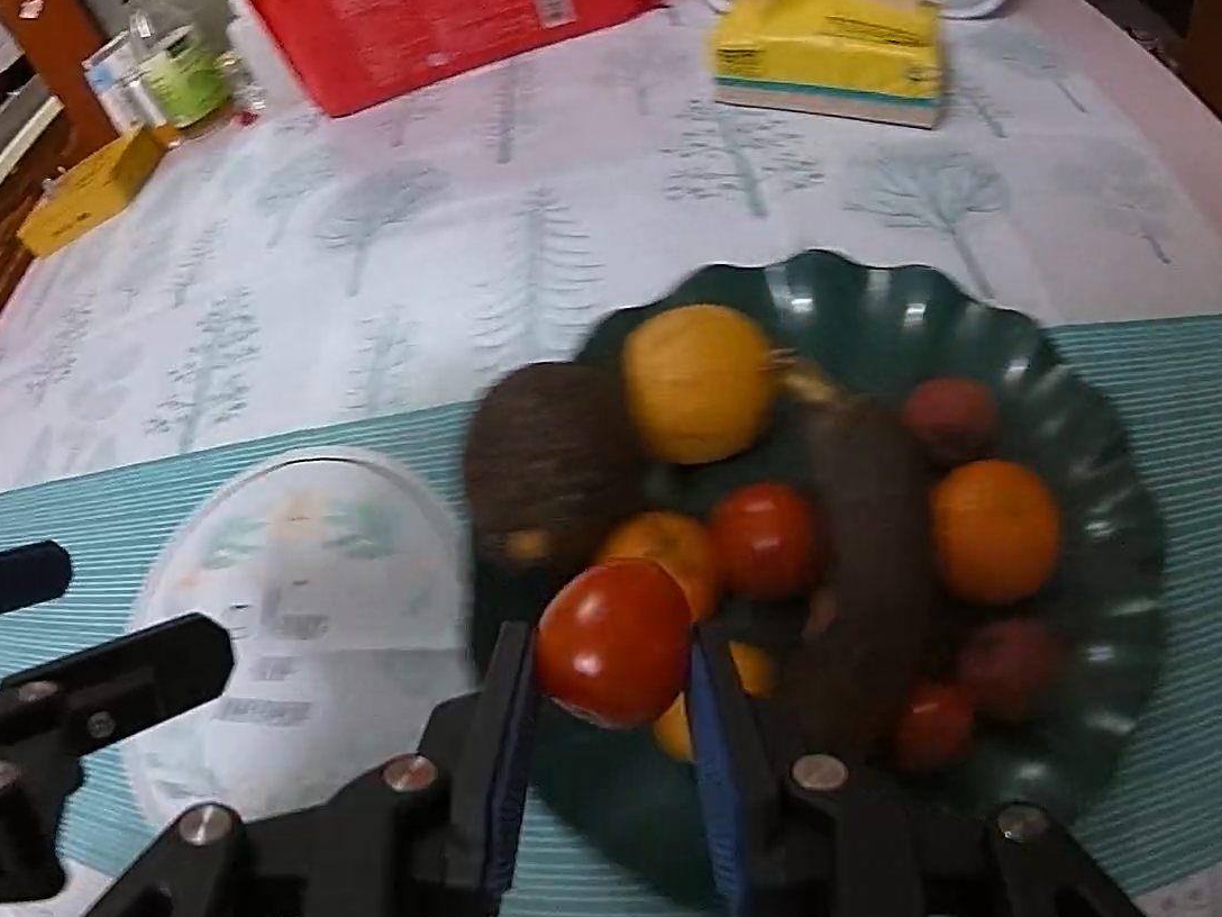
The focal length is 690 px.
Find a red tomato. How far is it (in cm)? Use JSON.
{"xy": [617, 625], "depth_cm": 10.9}
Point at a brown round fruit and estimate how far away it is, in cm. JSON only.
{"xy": [1010, 665], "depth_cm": 16.7}
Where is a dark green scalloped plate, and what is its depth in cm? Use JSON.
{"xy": [878, 332], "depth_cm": 25.2}
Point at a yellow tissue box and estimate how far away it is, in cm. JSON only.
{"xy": [111, 174], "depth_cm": 51.0}
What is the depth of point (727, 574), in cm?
20.7
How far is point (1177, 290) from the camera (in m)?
0.244
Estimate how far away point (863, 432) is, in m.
0.199
